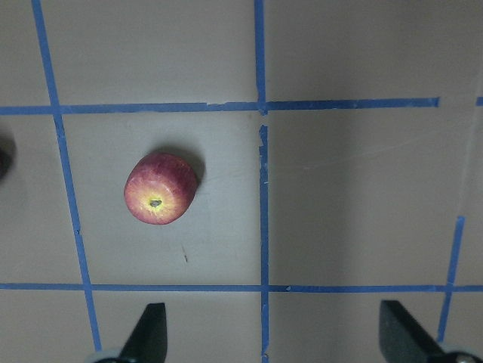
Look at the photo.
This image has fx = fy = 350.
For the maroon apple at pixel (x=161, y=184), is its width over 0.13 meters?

No

